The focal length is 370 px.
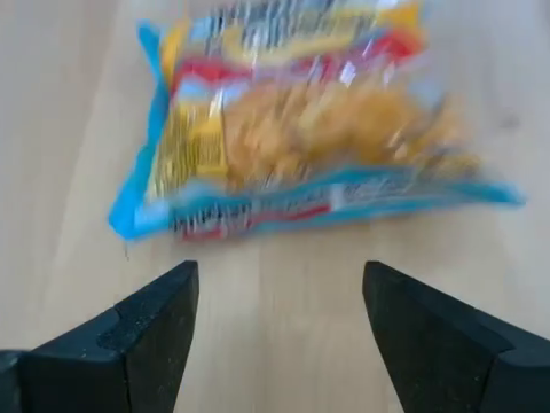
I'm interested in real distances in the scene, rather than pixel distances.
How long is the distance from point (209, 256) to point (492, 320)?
0.108 m

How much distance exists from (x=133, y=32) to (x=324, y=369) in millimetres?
205

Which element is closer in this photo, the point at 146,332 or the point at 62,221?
the point at 146,332

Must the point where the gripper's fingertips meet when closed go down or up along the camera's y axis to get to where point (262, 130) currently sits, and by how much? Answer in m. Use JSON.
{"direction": "up", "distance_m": 0.048}

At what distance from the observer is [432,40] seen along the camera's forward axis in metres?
0.195

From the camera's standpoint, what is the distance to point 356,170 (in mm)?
139

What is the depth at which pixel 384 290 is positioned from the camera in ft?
0.309

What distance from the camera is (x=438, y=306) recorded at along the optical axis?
78mm

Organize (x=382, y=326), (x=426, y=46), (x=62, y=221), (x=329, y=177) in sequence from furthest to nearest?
(x=426, y=46) > (x=62, y=221) > (x=329, y=177) > (x=382, y=326)

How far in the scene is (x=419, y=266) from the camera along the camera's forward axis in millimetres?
151

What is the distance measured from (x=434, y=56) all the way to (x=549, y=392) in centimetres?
17.7

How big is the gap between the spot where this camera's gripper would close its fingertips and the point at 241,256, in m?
0.049

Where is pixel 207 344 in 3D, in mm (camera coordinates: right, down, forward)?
(-26, 54, 142)

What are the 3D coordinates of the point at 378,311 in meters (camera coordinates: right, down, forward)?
(0.026, 0.027, 0.097)

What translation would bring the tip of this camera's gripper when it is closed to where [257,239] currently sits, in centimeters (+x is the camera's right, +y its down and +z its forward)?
(-0.9, -0.6, 4.9)

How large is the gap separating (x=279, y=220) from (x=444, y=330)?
3.55 inches

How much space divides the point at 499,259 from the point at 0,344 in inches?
8.09

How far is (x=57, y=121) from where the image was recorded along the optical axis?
190 mm

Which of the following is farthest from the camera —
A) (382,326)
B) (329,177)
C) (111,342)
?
(329,177)

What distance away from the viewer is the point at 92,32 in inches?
8.44

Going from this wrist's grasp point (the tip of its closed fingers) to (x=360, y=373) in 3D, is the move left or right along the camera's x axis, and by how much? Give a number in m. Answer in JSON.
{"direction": "right", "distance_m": 0.030}

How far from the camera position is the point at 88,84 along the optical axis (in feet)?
0.650

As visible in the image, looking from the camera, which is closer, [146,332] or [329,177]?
[146,332]

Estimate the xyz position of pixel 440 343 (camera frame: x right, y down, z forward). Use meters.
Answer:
(0.031, 0.026, 0.073)

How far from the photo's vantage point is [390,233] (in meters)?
0.156

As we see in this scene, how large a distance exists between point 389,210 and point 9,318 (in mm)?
167

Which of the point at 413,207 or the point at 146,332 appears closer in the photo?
the point at 146,332
